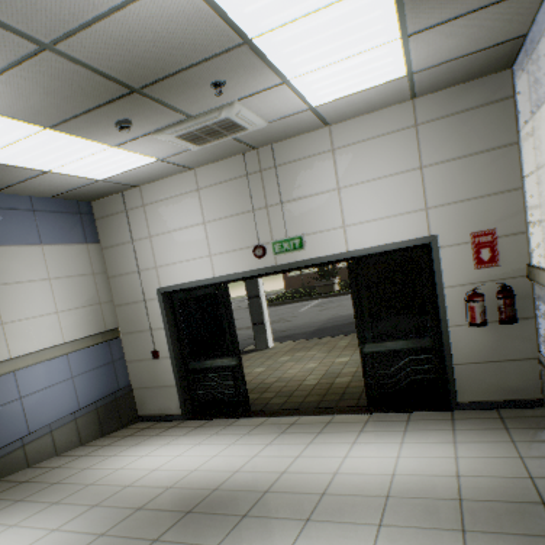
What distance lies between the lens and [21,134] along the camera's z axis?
4.22m

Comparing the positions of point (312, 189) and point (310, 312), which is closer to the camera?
point (312, 189)

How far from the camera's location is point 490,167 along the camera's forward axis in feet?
19.8

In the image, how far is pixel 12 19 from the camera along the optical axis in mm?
2662

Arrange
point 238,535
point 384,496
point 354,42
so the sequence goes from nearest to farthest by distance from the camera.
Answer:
1. point 238,535
2. point 384,496
3. point 354,42

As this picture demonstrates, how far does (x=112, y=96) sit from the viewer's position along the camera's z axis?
3.96 m

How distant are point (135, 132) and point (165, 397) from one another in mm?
4454

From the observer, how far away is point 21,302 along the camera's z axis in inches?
231

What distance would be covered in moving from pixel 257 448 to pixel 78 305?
144 inches

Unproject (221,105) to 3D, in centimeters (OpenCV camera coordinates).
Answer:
(-54, -159, 478)

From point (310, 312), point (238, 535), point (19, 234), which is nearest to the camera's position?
point (238, 535)

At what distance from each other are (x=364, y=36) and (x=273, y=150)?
2751 mm

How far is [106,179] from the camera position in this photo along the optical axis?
21.3 ft

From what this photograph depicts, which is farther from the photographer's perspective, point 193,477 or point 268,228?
point 268,228

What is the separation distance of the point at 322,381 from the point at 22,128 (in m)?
6.40

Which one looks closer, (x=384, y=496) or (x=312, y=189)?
(x=384, y=496)

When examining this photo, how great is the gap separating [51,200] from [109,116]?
10.2ft

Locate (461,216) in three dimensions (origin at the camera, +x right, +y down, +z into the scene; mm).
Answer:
(2212, -608, 6127)

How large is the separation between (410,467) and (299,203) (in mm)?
3782

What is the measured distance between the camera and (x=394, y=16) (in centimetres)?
390

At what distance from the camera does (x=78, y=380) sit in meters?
6.58

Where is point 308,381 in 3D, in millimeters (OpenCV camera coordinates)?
(635, 2101, 8738)

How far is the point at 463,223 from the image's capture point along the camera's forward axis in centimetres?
613
